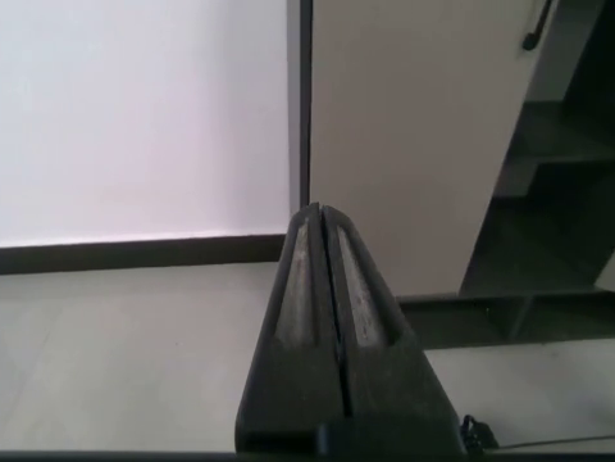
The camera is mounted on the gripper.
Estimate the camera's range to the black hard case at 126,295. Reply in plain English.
There isn't a black hard case in this view.

I want to know how far the floor at 71,359 is from the camera. Reply in plain English.
The camera depth at the floor at 71,359 is 0.524 m.

Find the depth of pixel 411,107. Reply in plain English.
The camera depth at pixel 411,107 is 0.344 m.

